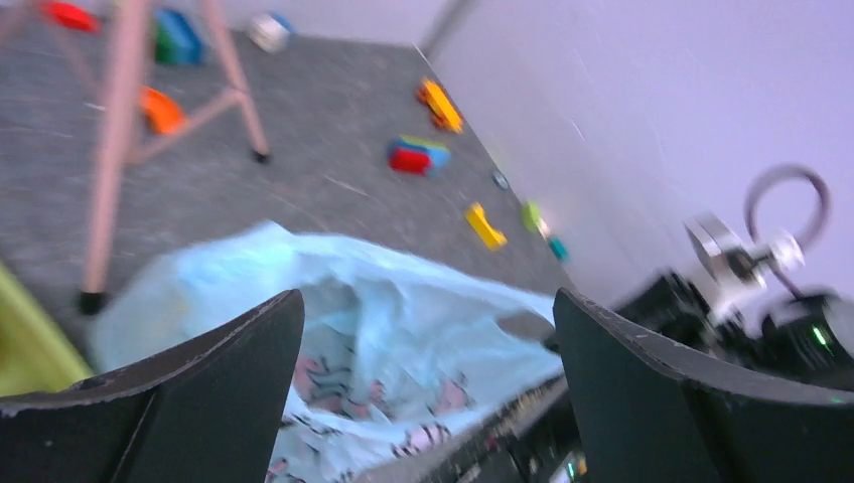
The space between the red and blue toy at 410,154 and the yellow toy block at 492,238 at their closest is 8.8 centimeters.
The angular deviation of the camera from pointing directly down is 45 deg.
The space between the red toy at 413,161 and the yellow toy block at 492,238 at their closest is 10.0 centimeters.
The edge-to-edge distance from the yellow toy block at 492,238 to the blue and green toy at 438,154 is 8.8 centimeters.
